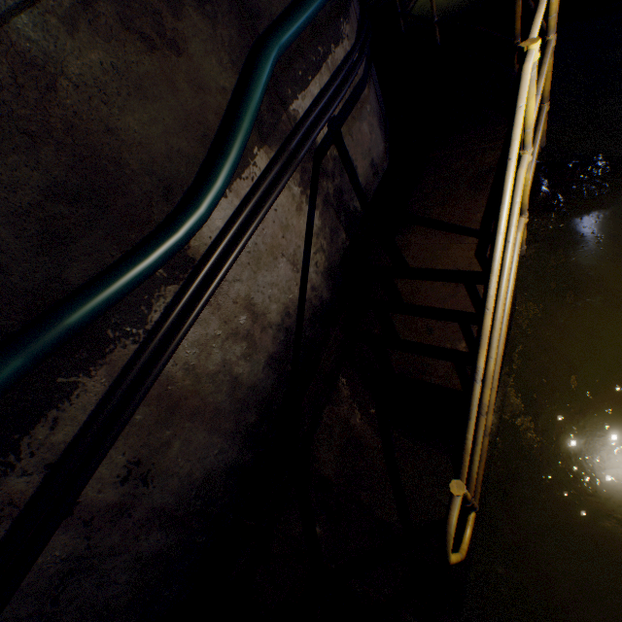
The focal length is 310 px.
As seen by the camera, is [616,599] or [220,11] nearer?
[220,11]

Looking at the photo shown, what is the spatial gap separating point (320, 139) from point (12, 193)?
203 centimetres

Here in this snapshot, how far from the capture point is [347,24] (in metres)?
2.54

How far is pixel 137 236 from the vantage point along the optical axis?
149cm

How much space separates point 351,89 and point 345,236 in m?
1.25

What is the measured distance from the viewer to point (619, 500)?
2.02 metres

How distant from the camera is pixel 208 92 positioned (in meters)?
1.66

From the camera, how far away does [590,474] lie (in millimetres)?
2145

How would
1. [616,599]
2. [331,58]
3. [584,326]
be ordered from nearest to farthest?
[616,599], [331,58], [584,326]

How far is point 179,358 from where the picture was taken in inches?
69.9

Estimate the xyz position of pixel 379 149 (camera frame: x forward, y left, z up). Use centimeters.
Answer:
(329, -73, 171)

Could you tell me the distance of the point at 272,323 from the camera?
236 centimetres

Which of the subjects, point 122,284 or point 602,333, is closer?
point 122,284

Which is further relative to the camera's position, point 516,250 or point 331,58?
point 331,58

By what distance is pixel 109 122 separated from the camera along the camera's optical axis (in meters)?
1.31

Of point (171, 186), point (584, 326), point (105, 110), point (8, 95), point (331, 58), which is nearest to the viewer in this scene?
point (8, 95)

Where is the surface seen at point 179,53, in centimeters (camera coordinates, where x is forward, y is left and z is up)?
(149, 63, 123)

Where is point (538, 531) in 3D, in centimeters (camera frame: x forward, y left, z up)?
(211, -154, -149)

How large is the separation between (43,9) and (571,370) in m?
3.69

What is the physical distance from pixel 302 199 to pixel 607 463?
286 cm

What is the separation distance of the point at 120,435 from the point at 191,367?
0.48 m

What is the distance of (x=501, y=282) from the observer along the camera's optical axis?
170 cm

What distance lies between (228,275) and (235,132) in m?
0.80
